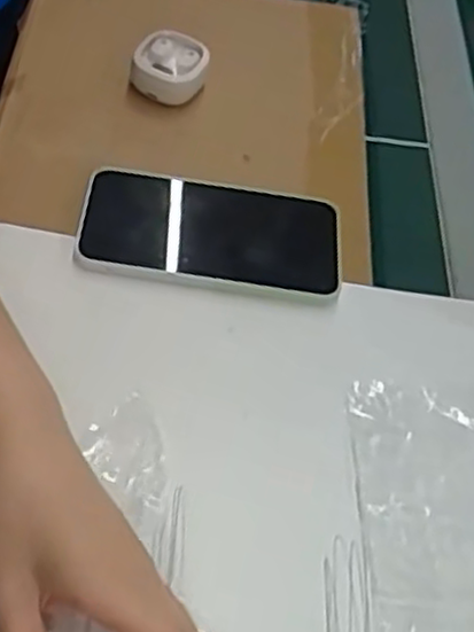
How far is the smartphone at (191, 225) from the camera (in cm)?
47.3
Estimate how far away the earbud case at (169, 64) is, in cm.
55.7
